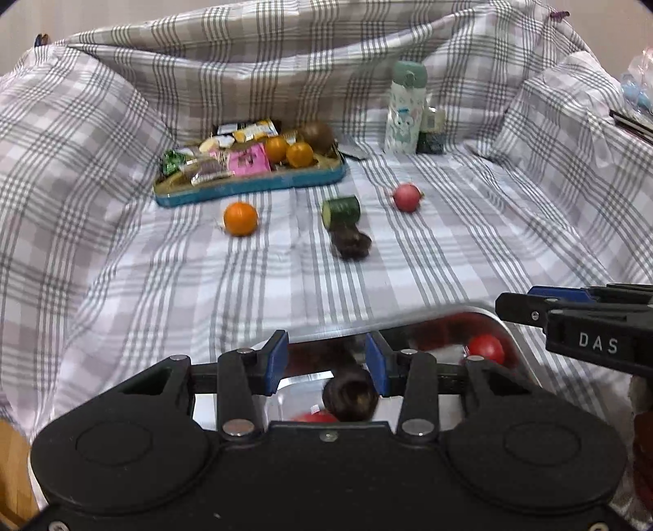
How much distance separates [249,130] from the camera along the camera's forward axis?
0.52 m

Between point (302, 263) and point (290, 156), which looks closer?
point (302, 263)

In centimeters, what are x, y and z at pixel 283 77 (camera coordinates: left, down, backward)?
(8.1, -33.0, -45.6)

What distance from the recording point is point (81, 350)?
0.19m

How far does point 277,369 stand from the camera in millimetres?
107

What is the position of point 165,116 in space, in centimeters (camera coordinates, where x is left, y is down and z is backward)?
(32.8, -29.8, -48.8)

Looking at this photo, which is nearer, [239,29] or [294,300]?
[294,300]

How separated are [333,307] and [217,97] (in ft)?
1.53

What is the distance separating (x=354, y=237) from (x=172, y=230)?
240 millimetres

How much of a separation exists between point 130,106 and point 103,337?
43.2 centimetres

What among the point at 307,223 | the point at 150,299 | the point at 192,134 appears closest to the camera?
the point at 150,299

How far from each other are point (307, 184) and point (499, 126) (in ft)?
1.40

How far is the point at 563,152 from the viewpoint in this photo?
36.6 centimetres

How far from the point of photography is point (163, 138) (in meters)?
0.49

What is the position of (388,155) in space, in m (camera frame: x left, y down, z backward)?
(-0.112, -0.212, -0.546)

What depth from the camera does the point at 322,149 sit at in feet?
1.49

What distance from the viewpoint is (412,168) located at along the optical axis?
1.608 feet

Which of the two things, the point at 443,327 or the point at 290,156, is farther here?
the point at 290,156

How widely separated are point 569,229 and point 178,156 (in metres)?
0.64

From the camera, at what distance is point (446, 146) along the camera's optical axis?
57.0 centimetres

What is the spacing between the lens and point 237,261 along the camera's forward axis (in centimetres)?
31.2

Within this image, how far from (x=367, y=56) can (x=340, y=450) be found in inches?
22.54

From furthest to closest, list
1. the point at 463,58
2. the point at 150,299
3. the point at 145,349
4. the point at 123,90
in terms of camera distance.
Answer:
1. the point at 463,58
2. the point at 123,90
3. the point at 150,299
4. the point at 145,349
